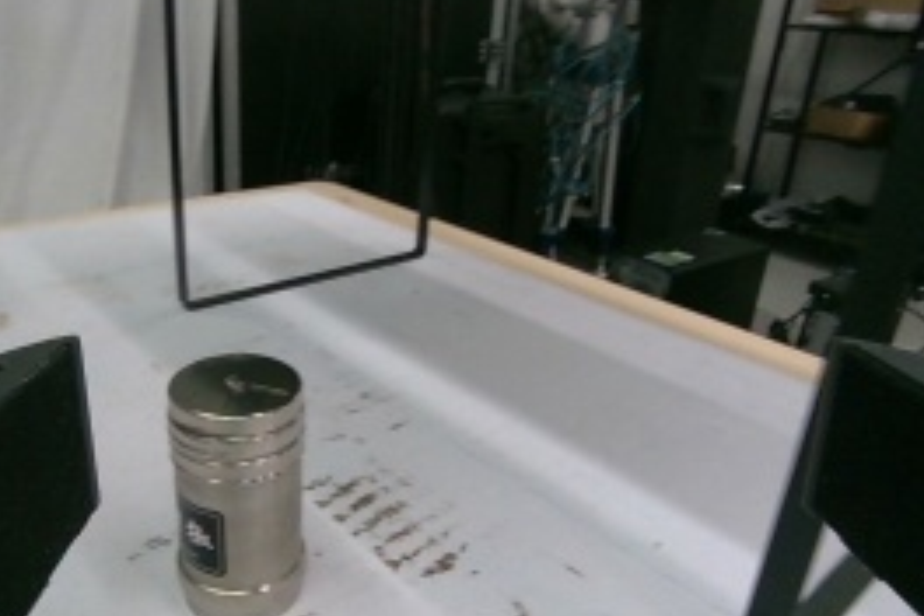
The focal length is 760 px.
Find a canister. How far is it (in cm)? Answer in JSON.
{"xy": [232, 488], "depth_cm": 22.0}
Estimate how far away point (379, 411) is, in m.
0.37
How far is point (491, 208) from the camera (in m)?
2.23
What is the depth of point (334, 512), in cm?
29.9
